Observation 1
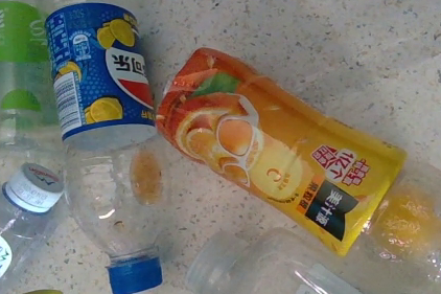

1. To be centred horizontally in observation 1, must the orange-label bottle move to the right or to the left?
Left
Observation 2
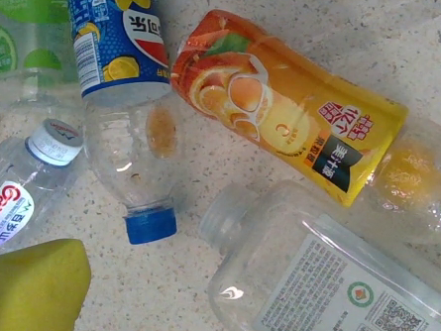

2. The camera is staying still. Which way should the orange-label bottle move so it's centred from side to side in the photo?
Left
